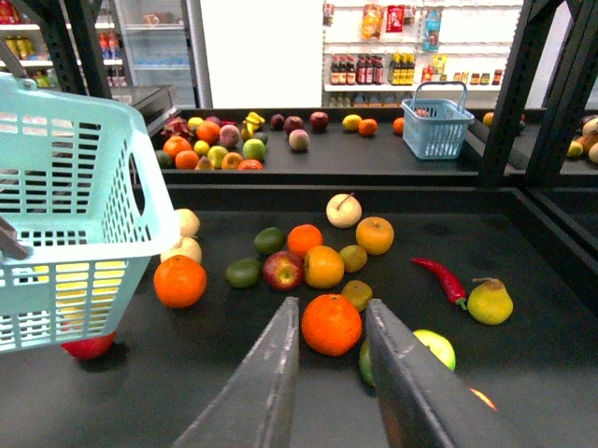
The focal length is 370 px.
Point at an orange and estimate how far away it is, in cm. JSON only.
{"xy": [332, 338], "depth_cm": 57.3}
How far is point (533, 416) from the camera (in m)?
0.518
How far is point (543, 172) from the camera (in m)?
1.006
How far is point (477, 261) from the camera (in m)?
0.819
